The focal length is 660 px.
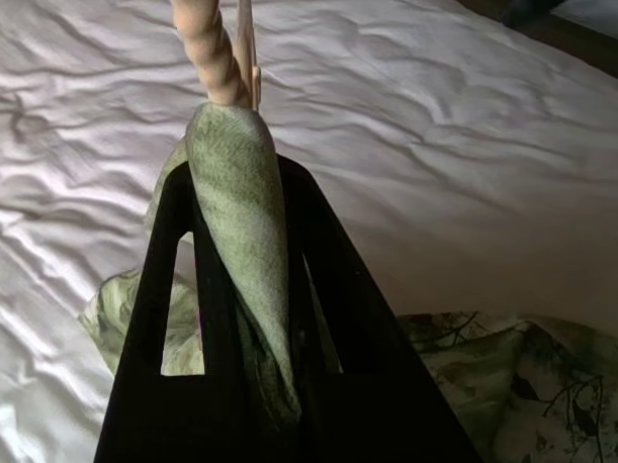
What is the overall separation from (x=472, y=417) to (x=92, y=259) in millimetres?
333

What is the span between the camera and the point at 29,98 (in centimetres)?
68.4

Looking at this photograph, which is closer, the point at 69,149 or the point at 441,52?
the point at 69,149

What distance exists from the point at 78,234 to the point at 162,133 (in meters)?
0.140

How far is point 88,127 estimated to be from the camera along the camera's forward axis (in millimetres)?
661

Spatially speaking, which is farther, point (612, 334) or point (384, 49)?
point (384, 49)

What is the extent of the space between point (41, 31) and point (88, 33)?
62 mm

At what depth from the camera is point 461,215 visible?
24.21 inches

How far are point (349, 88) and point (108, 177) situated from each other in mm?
267

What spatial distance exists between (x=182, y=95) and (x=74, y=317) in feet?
0.904

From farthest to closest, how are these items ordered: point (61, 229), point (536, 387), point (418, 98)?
point (418, 98) > point (61, 229) > point (536, 387)

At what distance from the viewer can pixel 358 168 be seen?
0.642m

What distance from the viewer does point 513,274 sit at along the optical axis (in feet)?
1.905

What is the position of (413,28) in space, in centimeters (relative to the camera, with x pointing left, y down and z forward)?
(-11.1, -22.5, 75.4)

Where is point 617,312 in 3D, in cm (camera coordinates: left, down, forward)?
(-23.3, 6.3, 56.4)

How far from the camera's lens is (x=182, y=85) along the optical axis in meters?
0.698

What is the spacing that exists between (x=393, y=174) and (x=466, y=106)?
114 mm

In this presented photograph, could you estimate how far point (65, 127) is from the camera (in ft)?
2.167

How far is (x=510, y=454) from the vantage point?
19.19 inches

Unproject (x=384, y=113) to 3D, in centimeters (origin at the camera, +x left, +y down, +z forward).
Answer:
(-7.2, -11.8, 68.2)

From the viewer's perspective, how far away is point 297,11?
766mm

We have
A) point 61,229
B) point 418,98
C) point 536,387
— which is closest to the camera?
point 536,387

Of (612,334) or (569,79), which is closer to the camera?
(612,334)
